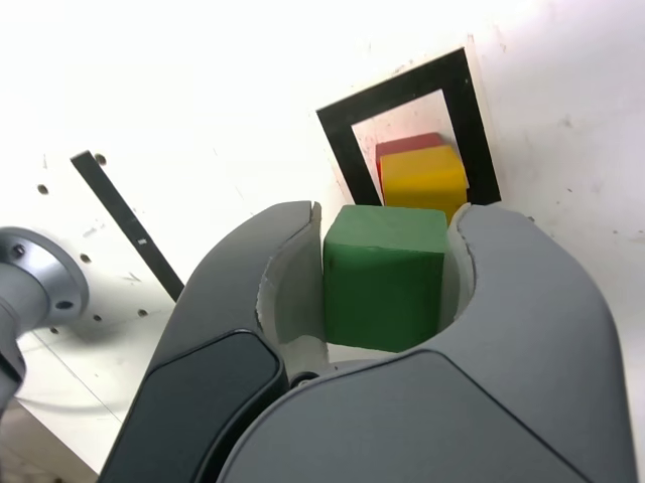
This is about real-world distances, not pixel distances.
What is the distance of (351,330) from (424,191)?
0.311 ft

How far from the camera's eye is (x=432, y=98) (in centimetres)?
24.9

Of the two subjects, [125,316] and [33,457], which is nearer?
[125,316]

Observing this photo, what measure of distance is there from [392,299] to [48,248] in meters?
0.335

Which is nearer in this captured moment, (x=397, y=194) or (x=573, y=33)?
(x=397, y=194)

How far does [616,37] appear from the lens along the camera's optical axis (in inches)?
8.76

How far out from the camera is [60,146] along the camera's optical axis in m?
0.295

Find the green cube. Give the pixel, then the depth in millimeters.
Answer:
(388, 277), 117 millimeters

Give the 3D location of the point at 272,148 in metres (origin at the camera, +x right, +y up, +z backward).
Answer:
(-0.033, 0.066, -0.278)

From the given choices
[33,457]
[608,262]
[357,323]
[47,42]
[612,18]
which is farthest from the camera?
[33,457]

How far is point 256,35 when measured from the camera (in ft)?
0.798

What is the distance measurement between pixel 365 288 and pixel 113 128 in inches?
9.89

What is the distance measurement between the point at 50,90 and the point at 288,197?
18.4 cm

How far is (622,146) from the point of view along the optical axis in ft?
0.820

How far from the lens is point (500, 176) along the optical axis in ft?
0.880

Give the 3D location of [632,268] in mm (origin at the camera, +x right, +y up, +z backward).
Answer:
(233, -19, -290)

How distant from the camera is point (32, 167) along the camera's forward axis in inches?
12.09

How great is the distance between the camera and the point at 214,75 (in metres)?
0.258
